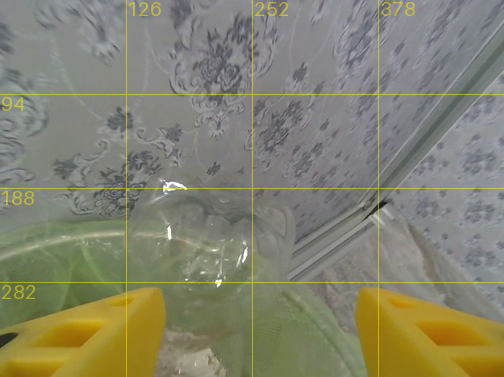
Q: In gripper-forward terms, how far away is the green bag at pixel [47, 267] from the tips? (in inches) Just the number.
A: 2.2
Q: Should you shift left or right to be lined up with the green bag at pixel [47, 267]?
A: left
